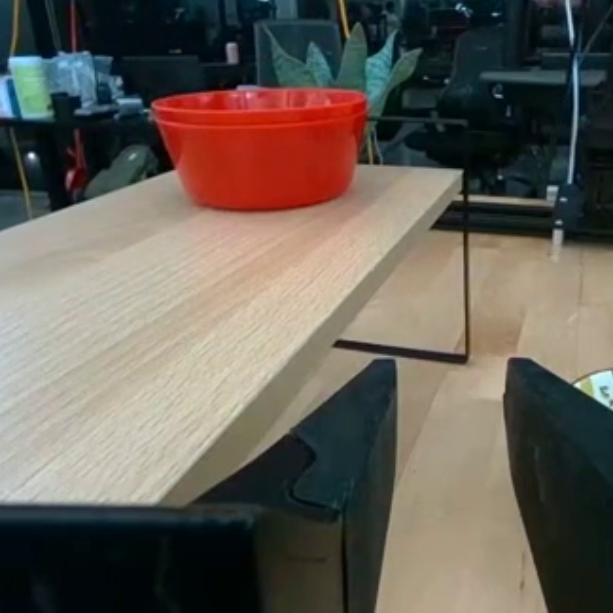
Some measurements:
(1) Give your best guess for how wide the red mini bowl at x=256, y=167 is. Give it in centimetres.
Solution: 4.5 centimeters
(2) Compute the depth of the red mini bowl at x=256, y=167 in camera coordinates. Give it in centimetres.
Solution: 32.2 centimeters
(3) From end to end, how long is the red mini bowl at x=256, y=167 (centimetres)?
Solution: 10.2 centimeters
